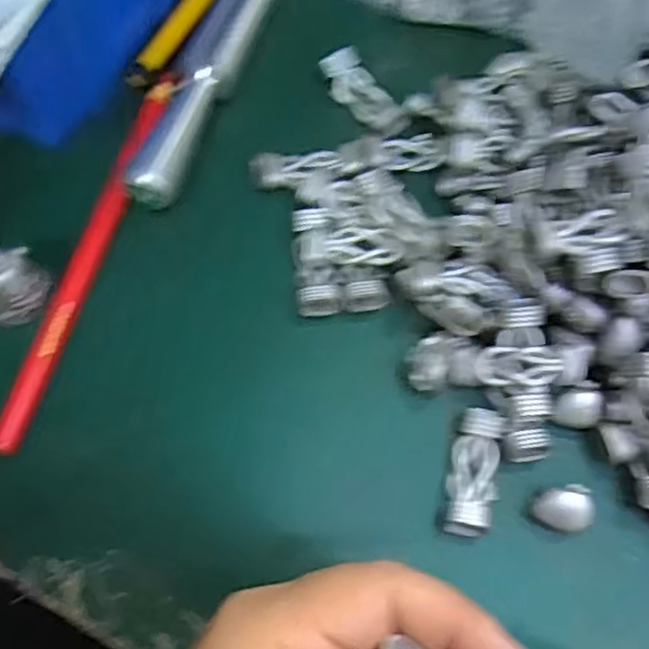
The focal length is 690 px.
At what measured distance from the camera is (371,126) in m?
0.298

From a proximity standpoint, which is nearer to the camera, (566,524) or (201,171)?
(566,524)

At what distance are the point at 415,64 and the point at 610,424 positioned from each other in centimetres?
17.8

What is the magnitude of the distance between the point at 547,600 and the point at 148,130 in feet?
0.782

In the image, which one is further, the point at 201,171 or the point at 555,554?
the point at 201,171

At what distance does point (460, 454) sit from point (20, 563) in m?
0.161

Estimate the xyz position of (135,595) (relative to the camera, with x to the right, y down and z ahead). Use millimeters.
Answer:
(-65, 93, 239)

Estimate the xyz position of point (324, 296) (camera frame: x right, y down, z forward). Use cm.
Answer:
(0.0, -1.1, 26.5)

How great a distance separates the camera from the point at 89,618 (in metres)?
0.236

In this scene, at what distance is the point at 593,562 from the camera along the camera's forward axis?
0.838 feet

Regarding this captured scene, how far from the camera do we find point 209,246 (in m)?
0.279

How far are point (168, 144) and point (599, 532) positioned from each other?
22.2 cm

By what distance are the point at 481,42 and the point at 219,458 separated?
0.222 m

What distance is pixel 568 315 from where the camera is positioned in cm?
26.1

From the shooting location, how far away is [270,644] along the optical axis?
6.71 inches

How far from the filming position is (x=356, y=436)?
0.268 metres

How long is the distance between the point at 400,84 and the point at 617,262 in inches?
4.91

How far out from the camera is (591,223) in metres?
0.243

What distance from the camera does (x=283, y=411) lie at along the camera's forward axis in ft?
0.871

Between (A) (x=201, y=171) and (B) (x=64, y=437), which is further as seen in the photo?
(A) (x=201, y=171)

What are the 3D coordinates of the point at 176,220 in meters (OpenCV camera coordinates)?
(-0.059, -0.042, 0.278)
